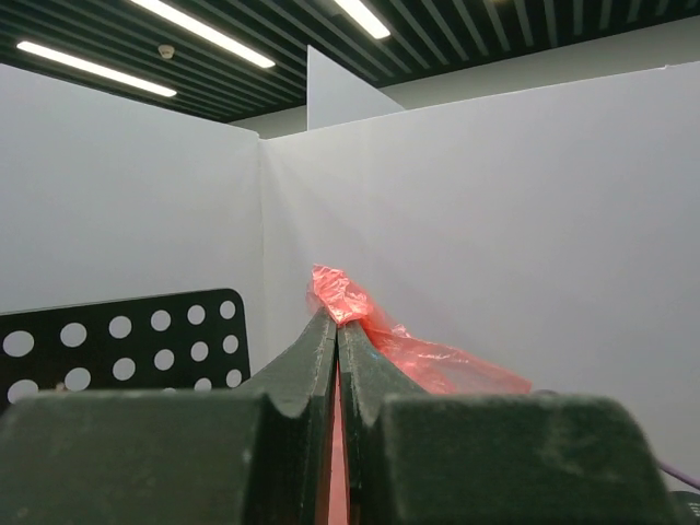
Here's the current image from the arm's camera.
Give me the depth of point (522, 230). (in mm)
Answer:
596mm
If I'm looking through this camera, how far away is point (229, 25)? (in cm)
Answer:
258.9cm
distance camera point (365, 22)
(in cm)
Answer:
246.6cm
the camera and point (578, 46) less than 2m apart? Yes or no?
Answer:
no
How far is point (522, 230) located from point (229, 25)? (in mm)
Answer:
2618mm
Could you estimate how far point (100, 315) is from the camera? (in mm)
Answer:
422mm
